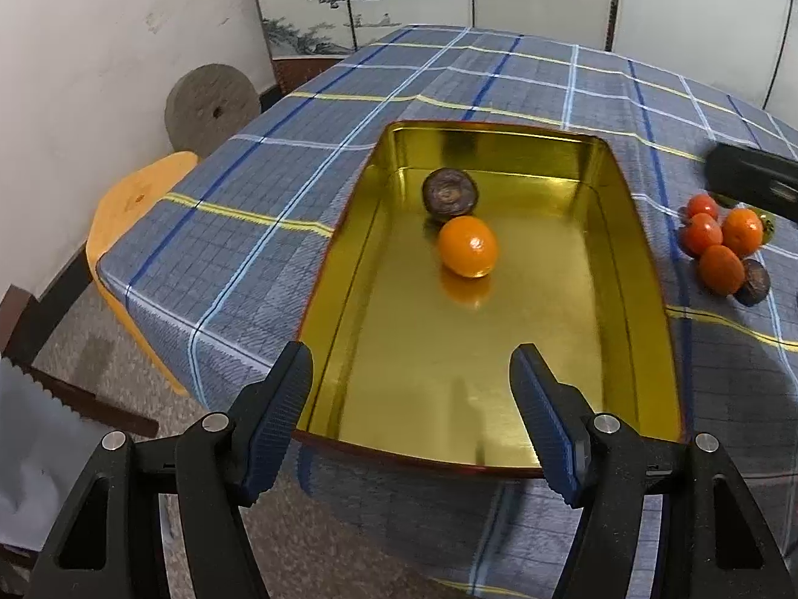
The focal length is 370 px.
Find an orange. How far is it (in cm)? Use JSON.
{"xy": [468, 246], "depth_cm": 21.6}
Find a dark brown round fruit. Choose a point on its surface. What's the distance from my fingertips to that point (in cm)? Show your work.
Where the fingertips would meet: at (408, 347), depth: about 13.1 cm
Dark brown round fruit: at (450, 192), depth: about 25.4 cm
Ahead = object depth - fingertip depth = 25.4 - 13.1 = 12.3 cm
Right of the fingertips: about 2.9 cm
Down from the fingertips: about -7.5 cm
Total distance = sqrt(ahead^2 + right^2 + down^2) = sqrt(12.3^2 + 2.9^2 + (-7.5)^2) = 14.7 cm
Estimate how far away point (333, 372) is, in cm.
19.5
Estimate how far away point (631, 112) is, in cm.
37.4
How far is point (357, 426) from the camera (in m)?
0.175
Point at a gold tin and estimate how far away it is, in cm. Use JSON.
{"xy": [631, 228], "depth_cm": 20.1}
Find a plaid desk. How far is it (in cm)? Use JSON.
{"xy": [263, 228], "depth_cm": 28.0}
